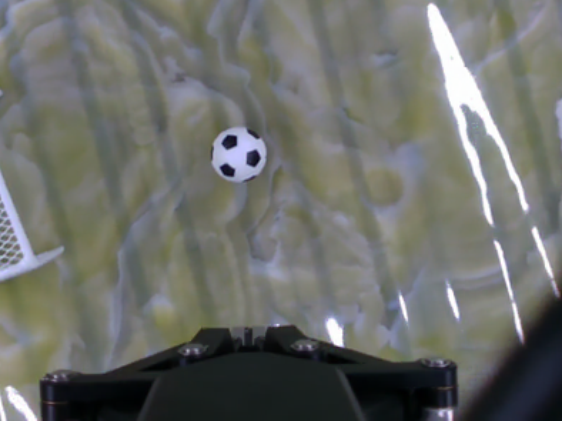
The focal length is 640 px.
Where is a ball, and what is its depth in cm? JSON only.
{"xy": [240, 149], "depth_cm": 39.5}
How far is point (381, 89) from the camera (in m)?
0.429
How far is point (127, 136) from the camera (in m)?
0.427
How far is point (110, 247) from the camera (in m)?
0.429
